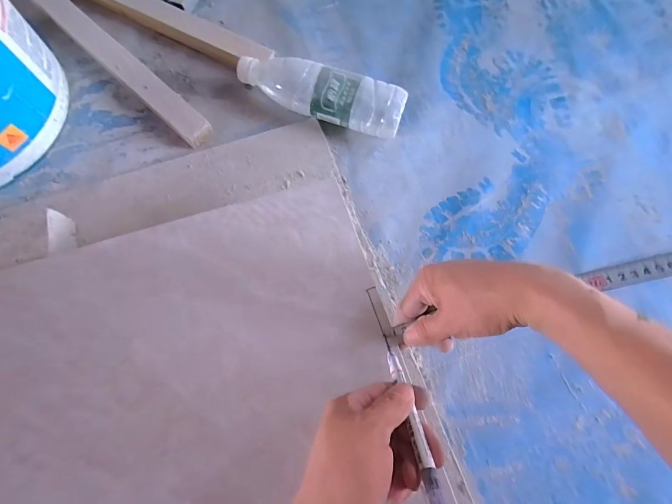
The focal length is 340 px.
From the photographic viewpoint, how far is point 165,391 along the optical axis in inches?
12.52

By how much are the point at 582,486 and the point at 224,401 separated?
374mm

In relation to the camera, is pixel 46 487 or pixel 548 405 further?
pixel 548 405

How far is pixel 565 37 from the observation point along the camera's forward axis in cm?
53.4

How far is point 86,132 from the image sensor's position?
468mm

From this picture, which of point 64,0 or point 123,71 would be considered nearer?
point 123,71

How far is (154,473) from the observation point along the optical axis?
297 millimetres

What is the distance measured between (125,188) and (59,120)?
0.473 feet

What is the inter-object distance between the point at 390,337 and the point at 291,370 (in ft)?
0.328

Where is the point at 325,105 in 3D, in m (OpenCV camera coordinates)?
(-0.014, -0.188, 0.439)

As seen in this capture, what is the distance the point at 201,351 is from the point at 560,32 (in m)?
0.684

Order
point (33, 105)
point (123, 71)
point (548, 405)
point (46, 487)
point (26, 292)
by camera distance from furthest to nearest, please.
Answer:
point (123, 71) → point (33, 105) → point (548, 405) → point (26, 292) → point (46, 487)

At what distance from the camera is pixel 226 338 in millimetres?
332

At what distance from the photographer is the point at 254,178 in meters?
0.449

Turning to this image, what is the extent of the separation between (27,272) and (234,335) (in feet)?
0.747

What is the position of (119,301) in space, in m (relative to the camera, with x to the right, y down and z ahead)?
(-0.215, 0.049, 0.341)

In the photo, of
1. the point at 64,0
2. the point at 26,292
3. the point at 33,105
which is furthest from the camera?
the point at 64,0

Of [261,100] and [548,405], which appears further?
[261,100]

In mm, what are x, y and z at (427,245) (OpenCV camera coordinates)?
(115, -8, 432)

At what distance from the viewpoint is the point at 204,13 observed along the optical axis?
21.06 inches

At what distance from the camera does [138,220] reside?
1.418ft

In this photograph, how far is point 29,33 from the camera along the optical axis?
1.420 feet

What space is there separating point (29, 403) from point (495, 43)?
2.401ft
